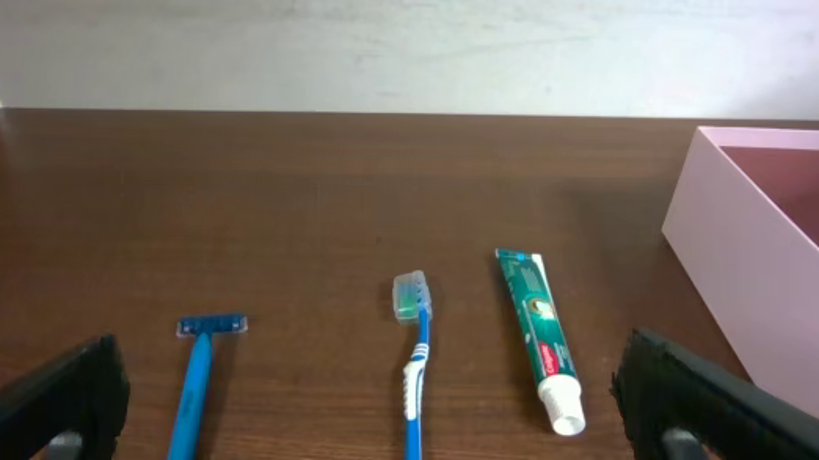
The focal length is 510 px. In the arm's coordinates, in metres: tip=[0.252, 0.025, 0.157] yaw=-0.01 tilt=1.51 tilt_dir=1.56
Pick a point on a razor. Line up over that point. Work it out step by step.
Razor: pixel (198, 372)
Spot straight below the gripper: below the image
Offset right in the image: about -0.099 m
Offset up in the image: about 0.123 m
Image right, in the arm's axes = (cos(yaw), sin(yaw)) = (cos(-0.01), sin(-0.01)) = (1.000, -0.010)
Image up, in the arm's axes = (-sin(yaw), cos(yaw)) = (0.010, 1.000)
Move = offset right * image right + offset up * image up = -0.099 * (1.000, -0.010) + 0.123 * (0.010, 1.000) = (-0.098, 0.124) m
Goal = tip + move = (0.252, 0.025) + (-0.098, 0.124) = (0.154, 0.149) m
Distance to move = sqrt((-0.098)^2 + 0.124^2) = 0.158 m
Lined up before the move (within 0.02 m)? 0.158 >= 0.02, so no
